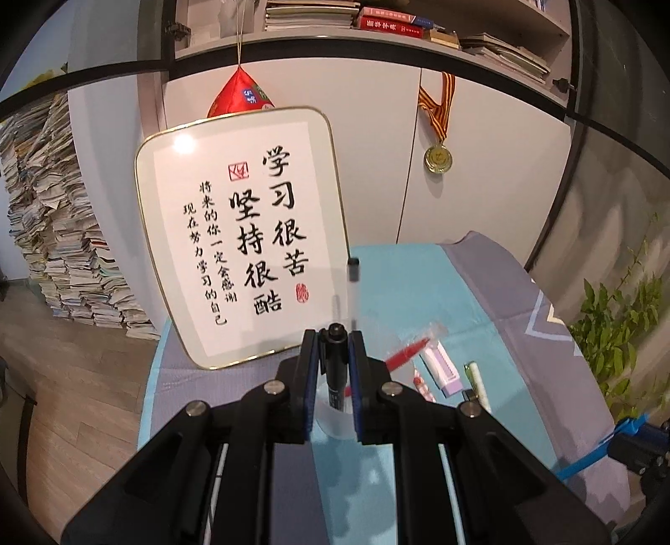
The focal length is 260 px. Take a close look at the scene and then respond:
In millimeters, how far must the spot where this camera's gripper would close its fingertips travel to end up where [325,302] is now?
141

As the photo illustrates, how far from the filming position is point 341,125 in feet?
1.46

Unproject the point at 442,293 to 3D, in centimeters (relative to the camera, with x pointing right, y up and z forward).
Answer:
(15.0, -2.8, 34.2)

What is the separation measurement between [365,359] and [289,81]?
0.49 m

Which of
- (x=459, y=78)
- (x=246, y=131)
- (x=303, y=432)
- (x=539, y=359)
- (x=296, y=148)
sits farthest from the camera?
(x=459, y=78)

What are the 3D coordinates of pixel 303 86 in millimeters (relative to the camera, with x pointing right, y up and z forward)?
(-61, 349, 383)

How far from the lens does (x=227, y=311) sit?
0.763 feet

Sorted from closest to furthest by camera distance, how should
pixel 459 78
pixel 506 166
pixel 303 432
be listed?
pixel 303 432, pixel 459 78, pixel 506 166

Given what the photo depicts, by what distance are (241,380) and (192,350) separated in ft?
0.20

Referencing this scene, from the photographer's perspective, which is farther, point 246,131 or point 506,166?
point 506,166

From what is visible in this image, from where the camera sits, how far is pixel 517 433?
0.18 m

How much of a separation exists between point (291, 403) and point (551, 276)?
1.03 metres

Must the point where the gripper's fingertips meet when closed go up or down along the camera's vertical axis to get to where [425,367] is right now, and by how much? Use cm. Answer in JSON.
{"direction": "down", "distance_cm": 6.7}

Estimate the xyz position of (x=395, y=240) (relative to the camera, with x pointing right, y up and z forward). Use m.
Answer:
(0.152, 0.085, 0.647)

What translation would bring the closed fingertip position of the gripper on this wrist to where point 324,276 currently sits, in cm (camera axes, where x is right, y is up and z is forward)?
(-1.2, 3.2, 13.3)

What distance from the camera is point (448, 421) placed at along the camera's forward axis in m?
0.06

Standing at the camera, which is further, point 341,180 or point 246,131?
point 341,180

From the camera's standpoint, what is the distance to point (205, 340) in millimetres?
230

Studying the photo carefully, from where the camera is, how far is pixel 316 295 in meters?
0.27

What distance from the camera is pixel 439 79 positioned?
38.2 cm

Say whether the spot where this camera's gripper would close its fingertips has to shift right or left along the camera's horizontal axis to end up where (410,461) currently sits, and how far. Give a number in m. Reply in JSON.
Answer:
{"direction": "right", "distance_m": 0.018}

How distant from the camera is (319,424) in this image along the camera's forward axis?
20.3 cm

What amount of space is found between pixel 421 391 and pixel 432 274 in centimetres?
19.3

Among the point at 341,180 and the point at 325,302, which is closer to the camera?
the point at 325,302

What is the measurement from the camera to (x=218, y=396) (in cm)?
21.9

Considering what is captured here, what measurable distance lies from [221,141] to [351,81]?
1.109 feet

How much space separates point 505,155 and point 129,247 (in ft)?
3.21
